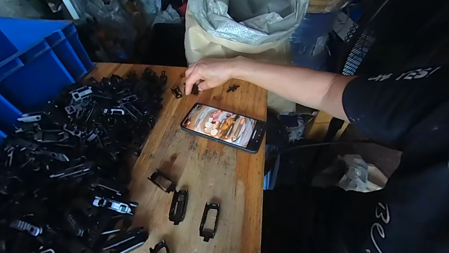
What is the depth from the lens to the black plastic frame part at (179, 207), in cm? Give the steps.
Opposite edges: (182, 189), (174, 225)
True size parallel to the image plane ≈ 5.7 cm
Apparent size = sqrt((182 - 174)^2 + (225 - 189)^2) = 37 px
Focal length ≈ 190 px
Depth = focal length * true size / apparent size = 190 * 5.7 / 37 = 29.3 cm
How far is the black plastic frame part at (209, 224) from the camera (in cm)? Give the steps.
Opposite edges: (214, 203), (204, 241)
True size parallel to the image plane ≈ 5.8 cm
Apparent size = sqrt((214 - 204)^2 + (241 - 203)^2) = 39 px
Depth = focal length * true size / apparent size = 190 * 5.8 / 39 = 28.3 cm
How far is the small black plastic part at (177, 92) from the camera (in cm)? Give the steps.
Opposite edges: (173, 85), (181, 97)
True size parallel to the image plane ≈ 3.5 cm
Apparent size = sqrt((181 - 173)^2 + (97 - 85)^2) = 14 px
Depth = focal length * true size / apparent size = 190 * 3.5 / 14 = 47.5 cm
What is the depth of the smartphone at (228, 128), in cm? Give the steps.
Opposite edges: (185, 116), (263, 139)
True size parallel to the image plane ≈ 16.5 cm
Apparent size = sqrt((263 - 185)^2 + (139 - 116)^2) = 81 px
Depth = focal length * true size / apparent size = 190 * 16.5 / 81 = 38.7 cm
